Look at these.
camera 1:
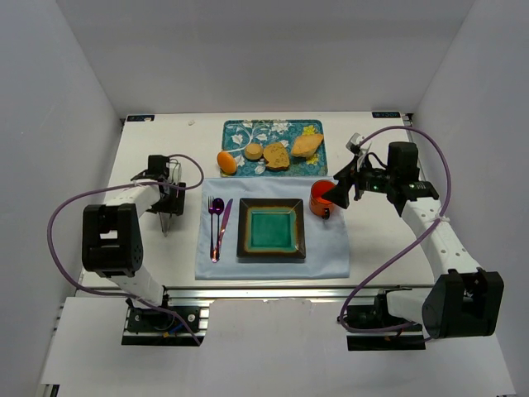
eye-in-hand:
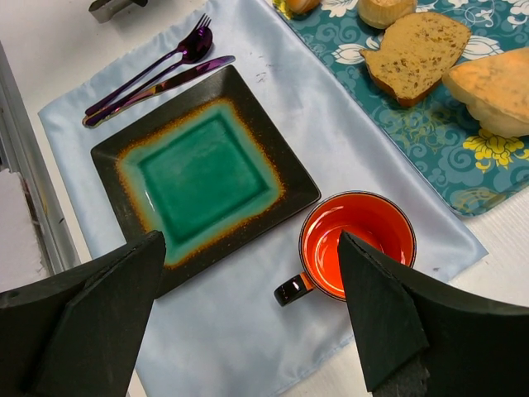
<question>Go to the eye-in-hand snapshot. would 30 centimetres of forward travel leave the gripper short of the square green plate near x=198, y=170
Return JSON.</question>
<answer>{"result": false}</answer>
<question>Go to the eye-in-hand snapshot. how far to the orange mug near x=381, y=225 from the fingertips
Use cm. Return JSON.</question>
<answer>{"result_cm": 18.2}</answer>
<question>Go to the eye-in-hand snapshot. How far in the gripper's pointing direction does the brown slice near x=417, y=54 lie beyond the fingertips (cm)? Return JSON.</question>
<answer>{"result_cm": 26.9}</answer>
